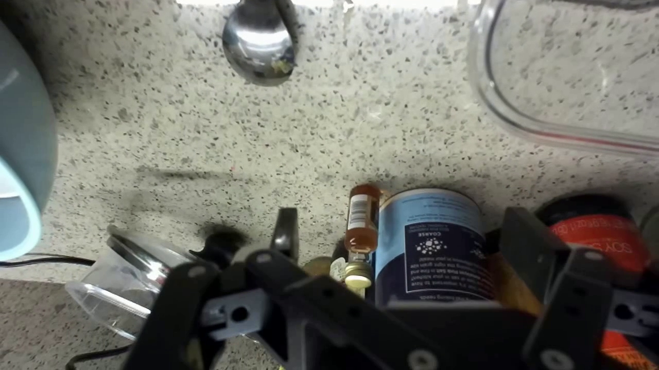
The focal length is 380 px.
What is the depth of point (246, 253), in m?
0.399
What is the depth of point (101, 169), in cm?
31.5
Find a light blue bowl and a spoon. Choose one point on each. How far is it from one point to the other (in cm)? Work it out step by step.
Light blue bowl: pixel (28, 132), depth ~ 19.0 cm
Spoon: pixel (257, 40), depth ~ 20.5 cm
Offset across the image ~ 12.4 cm
Depth offset = 20.5 - 19.0 = 1.5 cm
Total distance = sqrt(offset across the image**2 + depth offset**2) = sqrt(12.4**2 + 1.5**2) = 12.5 cm
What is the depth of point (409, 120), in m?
0.243
